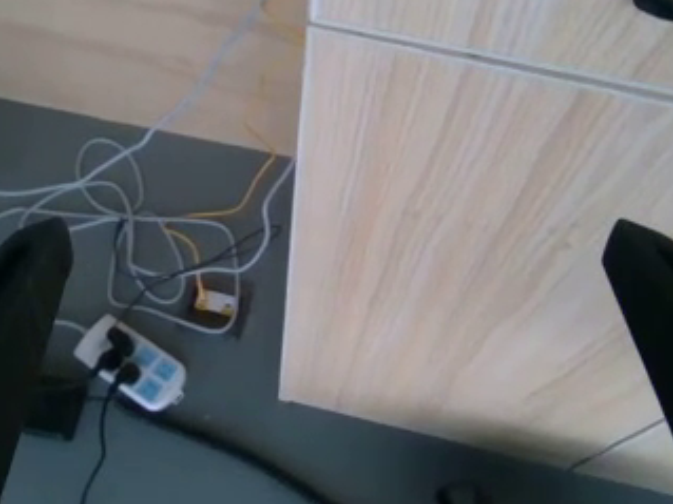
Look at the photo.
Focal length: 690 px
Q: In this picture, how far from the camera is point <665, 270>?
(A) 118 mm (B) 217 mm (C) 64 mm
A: A
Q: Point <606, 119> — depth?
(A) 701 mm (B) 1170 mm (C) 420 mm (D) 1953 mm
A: C
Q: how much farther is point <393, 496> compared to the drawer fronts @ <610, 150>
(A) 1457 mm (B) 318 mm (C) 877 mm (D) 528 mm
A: D
